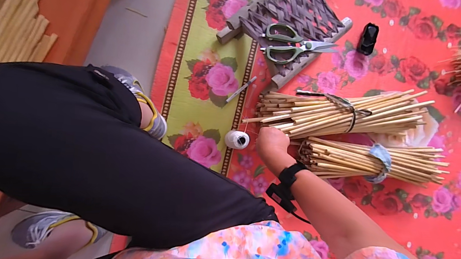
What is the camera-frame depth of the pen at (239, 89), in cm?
68.6
